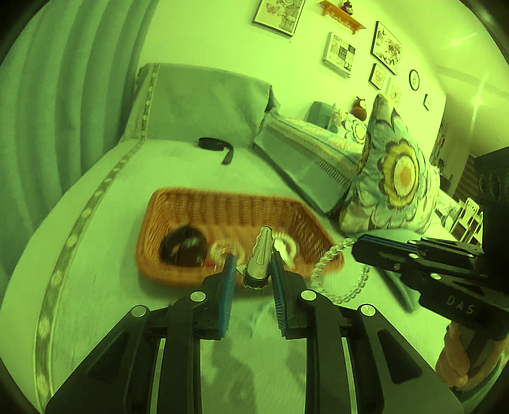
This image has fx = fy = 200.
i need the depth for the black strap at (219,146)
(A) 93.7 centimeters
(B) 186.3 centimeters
(A)
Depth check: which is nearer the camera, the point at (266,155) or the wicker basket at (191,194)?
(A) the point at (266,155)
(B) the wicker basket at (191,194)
(B)
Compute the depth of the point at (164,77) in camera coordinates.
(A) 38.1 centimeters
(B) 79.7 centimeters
(B)
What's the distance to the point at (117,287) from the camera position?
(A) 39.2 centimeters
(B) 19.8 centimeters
(B)
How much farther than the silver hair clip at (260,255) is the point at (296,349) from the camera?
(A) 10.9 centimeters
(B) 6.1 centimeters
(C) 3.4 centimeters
(B)
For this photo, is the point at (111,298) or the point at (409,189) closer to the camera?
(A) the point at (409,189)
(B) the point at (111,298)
(B)
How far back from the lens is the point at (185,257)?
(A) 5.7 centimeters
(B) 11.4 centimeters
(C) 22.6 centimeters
(C)
